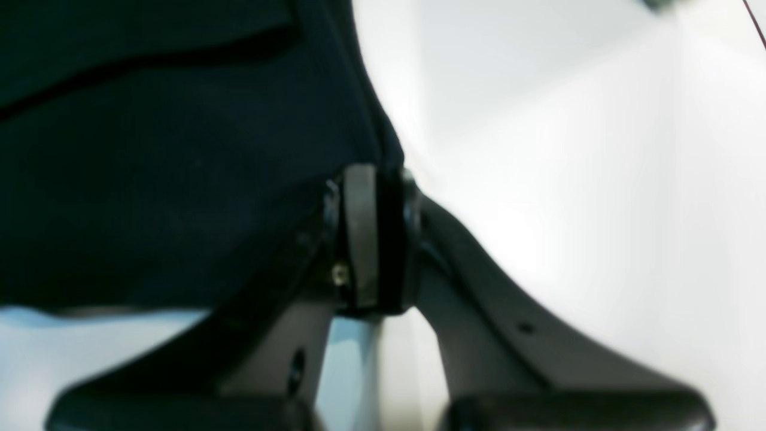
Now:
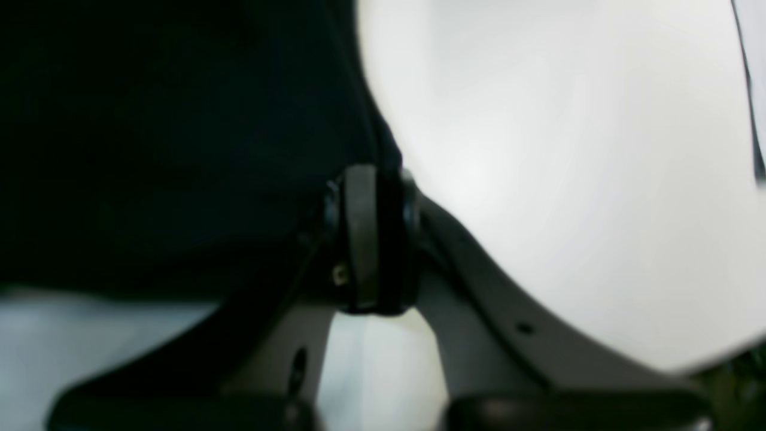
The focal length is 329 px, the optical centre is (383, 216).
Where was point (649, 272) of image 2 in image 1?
out of view
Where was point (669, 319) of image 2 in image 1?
out of view
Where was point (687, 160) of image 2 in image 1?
out of view
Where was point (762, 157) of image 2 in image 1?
out of view
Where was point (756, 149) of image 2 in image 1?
out of view
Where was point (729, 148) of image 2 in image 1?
out of view
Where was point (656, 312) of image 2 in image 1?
out of view
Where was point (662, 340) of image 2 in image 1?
out of view
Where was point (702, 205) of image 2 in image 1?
out of view
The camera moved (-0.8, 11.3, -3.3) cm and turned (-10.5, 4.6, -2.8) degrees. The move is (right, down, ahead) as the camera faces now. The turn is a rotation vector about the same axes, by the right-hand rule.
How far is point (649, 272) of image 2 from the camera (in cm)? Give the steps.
Same point in image 1: out of view, so can't triangulate
Estimated depth ≈ 20.6 cm
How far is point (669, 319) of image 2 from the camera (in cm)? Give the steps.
Same point in image 1: out of view, so can't triangulate
Estimated depth ≈ 21.1 cm
